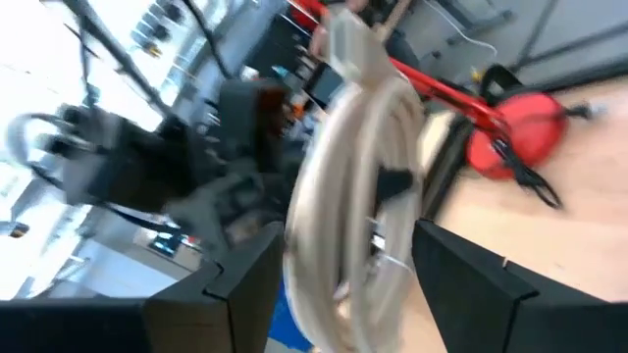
Input: I need to line up with the beige coil at (x=358, y=186). How far sideways, in meters?
Output: Right: 0.005 m.
Input: depth from camera for the beige coil at (x=358, y=186)
a. 0.113 m
b. 0.051 m
c. 0.076 m
d. 0.169 m
Output: a. 0.113 m
Input: For alignment with the beige coil at (x=358, y=186), how much vertical motion in the tool frame does the gripper need, in meters?
Output: Up: 0.013 m.
